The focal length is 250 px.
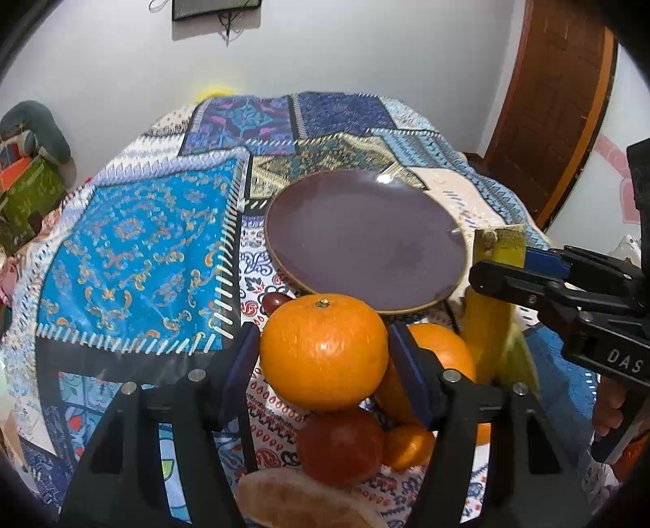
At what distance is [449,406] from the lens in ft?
0.201

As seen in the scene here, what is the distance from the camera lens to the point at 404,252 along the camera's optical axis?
0.747ft

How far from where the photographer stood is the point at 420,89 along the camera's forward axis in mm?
1229

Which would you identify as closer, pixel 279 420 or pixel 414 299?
pixel 279 420

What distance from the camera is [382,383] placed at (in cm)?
12.9

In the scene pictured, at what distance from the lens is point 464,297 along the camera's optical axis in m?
0.198

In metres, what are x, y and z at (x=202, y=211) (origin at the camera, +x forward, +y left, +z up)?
(0.234, 0.128, 0.053)

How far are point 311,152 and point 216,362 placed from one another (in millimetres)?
366

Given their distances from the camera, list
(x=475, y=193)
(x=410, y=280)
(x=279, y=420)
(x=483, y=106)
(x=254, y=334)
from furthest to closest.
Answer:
1. (x=483, y=106)
2. (x=475, y=193)
3. (x=410, y=280)
4. (x=279, y=420)
5. (x=254, y=334)

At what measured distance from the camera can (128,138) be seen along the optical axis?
0.854m

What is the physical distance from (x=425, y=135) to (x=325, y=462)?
1.801 ft

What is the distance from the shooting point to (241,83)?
93.0cm

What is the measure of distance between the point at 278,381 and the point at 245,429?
60 millimetres

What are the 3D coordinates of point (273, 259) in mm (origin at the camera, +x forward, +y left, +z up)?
(190, 40, 2)

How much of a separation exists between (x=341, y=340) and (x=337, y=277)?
10.0 centimetres

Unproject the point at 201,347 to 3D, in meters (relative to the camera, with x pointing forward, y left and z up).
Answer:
(0.148, 0.085, -0.058)

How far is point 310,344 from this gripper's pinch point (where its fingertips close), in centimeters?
3.0

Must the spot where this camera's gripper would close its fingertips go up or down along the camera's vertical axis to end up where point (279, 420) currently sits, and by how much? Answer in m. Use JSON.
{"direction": "down", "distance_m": 0.063}

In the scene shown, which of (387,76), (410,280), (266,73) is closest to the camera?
(410,280)

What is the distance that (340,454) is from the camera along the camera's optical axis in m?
0.091

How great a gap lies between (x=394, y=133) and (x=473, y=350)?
0.440m

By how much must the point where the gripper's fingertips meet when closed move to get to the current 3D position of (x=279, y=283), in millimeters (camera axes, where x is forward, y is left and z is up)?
(64, 37, 18)

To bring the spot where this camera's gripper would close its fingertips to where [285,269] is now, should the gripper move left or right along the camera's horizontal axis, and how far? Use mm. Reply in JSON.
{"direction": "left", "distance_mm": 30}

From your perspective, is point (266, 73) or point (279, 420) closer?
point (279, 420)

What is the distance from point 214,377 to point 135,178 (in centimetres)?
36.1

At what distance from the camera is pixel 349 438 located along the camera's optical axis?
0.318ft
